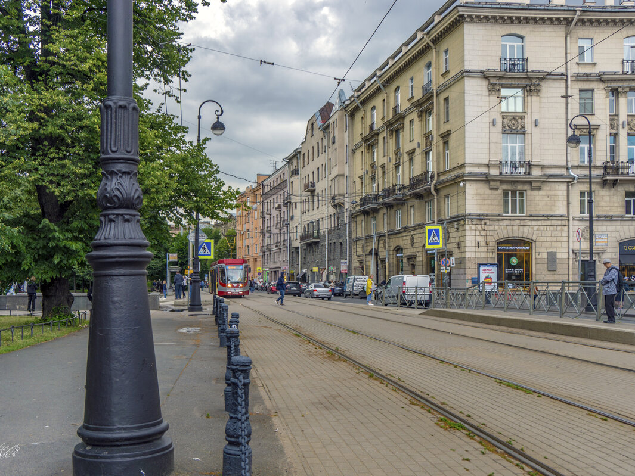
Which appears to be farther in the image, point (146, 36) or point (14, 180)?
point (146, 36)

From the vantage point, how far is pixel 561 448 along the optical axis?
18.0 ft

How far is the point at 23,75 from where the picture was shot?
54.3ft

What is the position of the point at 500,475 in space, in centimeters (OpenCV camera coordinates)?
(140, 182, 480)

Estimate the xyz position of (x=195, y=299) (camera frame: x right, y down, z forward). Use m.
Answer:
(-5.21, 2.62, 26.83)

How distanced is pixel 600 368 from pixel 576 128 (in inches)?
1227

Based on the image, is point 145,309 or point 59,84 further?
point 59,84

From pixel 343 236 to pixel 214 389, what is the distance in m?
55.2

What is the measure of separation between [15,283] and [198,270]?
10.2m

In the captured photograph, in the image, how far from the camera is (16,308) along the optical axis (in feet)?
91.7

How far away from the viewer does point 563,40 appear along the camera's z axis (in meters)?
39.1

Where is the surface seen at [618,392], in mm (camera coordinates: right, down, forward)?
(3863, 1993, 8073)

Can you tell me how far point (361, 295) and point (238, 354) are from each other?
39411mm

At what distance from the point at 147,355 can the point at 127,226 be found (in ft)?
2.97

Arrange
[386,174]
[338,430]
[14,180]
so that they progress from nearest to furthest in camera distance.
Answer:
[338,430] < [14,180] < [386,174]

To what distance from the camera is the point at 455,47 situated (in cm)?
4016

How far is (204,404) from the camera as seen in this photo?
7.33m

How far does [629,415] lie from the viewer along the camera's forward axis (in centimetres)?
676

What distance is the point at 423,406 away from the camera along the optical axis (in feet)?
23.9

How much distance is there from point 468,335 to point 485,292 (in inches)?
286

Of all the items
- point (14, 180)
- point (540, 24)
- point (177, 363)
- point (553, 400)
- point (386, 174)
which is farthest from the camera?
point (386, 174)

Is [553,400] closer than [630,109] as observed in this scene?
Yes

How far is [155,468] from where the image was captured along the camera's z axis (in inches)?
162
